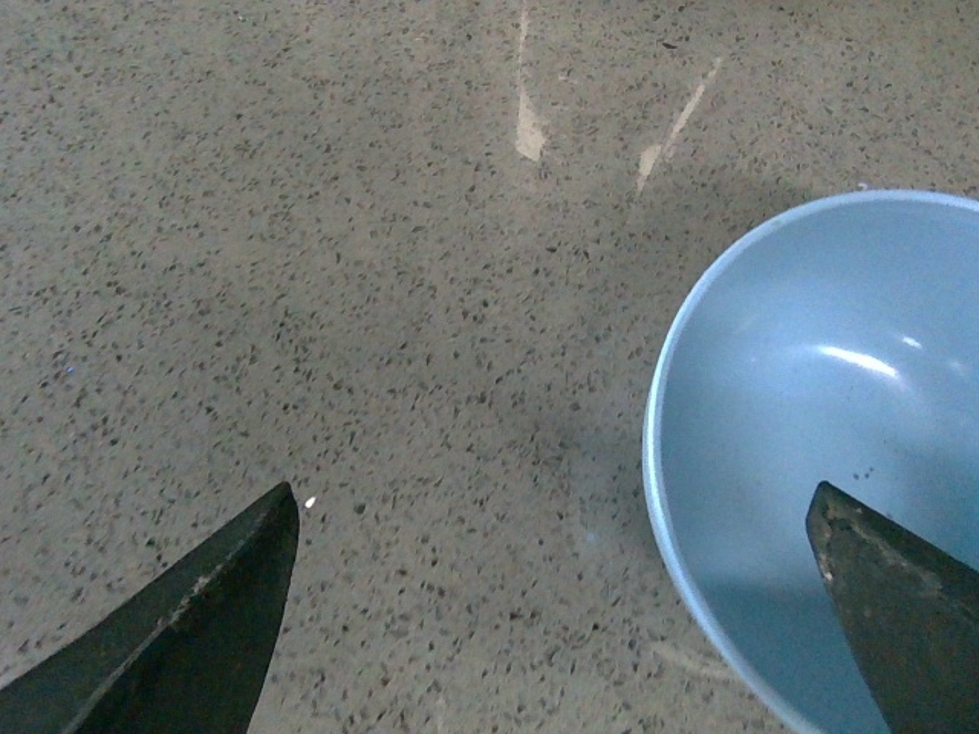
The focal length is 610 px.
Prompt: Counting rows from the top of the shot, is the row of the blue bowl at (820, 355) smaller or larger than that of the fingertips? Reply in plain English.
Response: The row number is smaller for the blue bowl at (820, 355).

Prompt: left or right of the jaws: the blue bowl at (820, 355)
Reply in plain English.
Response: I'd say right.

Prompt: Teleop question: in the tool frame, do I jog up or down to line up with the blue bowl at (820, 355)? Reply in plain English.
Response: The gripper should go down.

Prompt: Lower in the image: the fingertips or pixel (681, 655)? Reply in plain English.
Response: Pixel (681, 655) is lower in the image.

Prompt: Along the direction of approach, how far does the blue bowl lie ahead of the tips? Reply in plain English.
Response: Looks like 9.2 cm.

